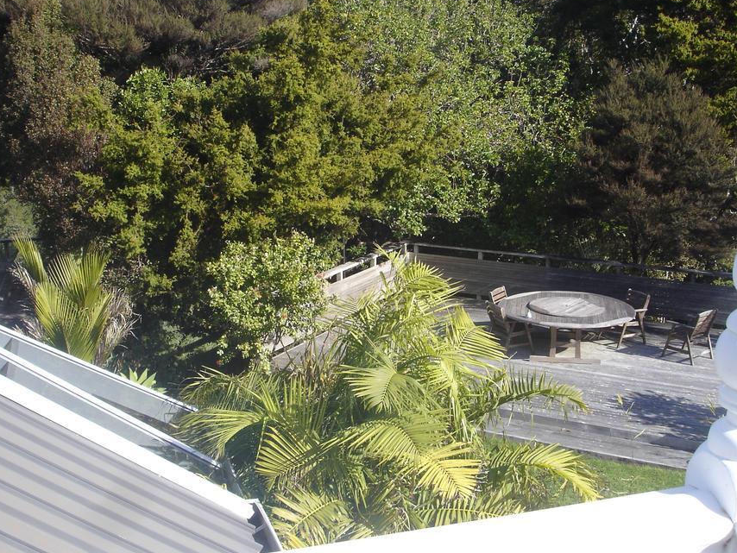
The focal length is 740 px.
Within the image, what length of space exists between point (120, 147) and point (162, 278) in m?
1.83

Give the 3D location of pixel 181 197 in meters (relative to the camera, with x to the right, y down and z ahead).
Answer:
(-2.47, -1.05, 9.84)

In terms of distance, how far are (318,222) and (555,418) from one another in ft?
14.4

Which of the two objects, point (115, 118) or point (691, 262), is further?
point (691, 262)

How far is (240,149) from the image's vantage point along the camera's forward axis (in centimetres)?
1026

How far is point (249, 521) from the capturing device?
2991mm

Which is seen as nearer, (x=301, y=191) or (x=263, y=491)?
(x=263, y=491)

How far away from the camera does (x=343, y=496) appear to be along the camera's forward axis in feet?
15.0

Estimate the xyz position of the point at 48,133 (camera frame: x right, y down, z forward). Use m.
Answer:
(-4.63, -2.07, 10.75)

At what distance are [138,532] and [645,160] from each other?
1219cm

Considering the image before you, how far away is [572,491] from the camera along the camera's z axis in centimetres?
685

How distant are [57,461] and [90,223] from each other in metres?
8.57

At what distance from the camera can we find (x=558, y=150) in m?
15.6

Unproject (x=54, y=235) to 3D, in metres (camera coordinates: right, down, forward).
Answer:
(-4.68, -0.61, 11.08)

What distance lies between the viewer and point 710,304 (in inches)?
505

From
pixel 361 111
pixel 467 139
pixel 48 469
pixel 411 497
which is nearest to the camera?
pixel 48 469

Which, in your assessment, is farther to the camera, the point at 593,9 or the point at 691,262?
the point at 593,9

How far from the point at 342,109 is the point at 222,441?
8.26 metres

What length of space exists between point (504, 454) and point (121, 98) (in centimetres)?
1046

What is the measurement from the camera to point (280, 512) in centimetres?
406

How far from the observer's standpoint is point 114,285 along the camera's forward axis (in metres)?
9.91

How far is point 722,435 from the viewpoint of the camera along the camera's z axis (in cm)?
142

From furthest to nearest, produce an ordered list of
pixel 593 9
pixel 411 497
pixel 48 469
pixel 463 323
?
pixel 593 9, pixel 463 323, pixel 411 497, pixel 48 469
